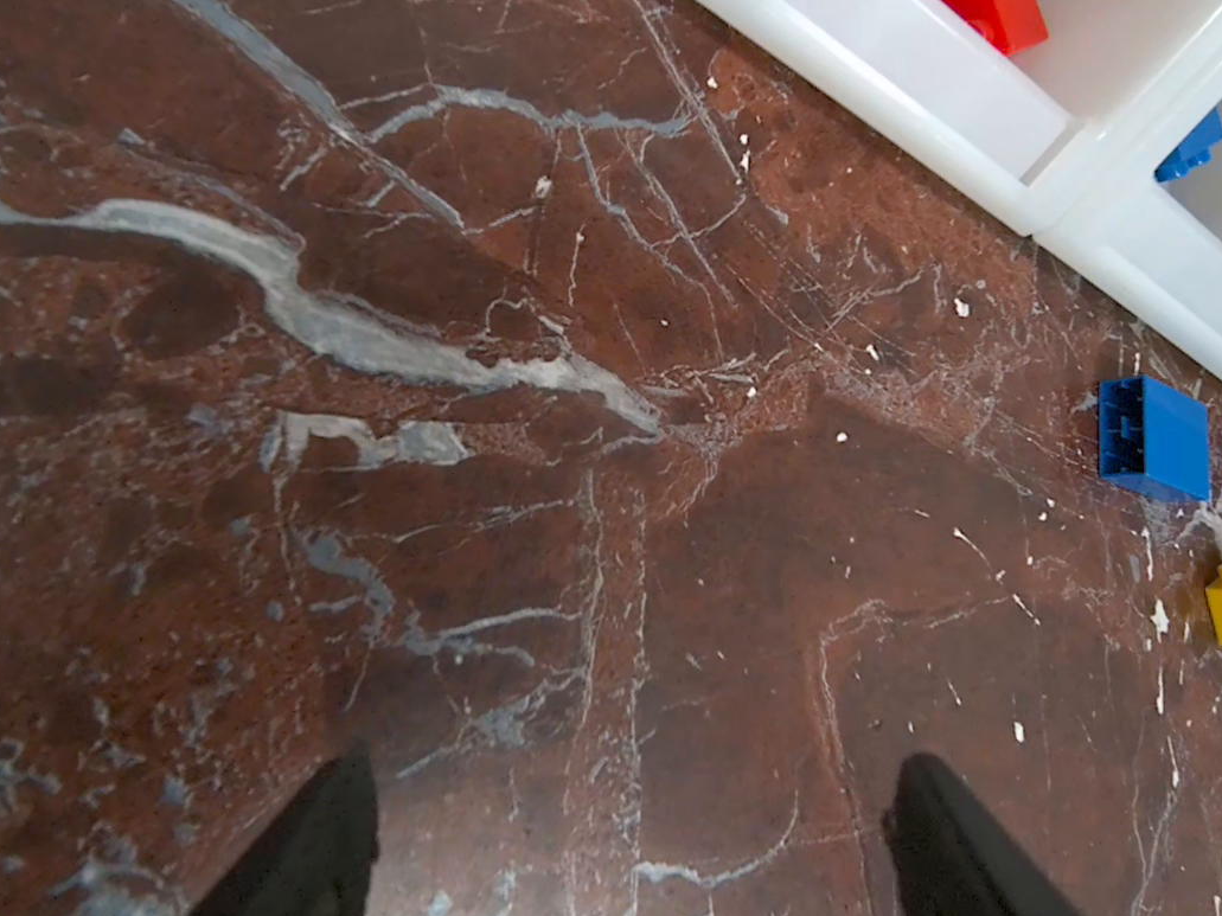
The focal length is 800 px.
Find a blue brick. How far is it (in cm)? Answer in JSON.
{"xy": [1156, 441], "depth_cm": 25.6}
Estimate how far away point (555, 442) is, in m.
0.168
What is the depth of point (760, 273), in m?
0.204
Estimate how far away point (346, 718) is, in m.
0.140
